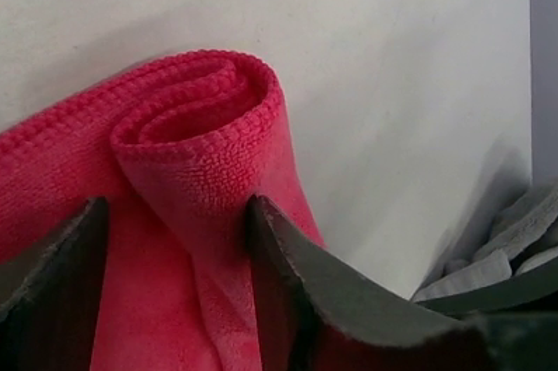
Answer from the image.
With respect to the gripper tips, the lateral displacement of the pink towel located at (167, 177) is 3 millimeters left.
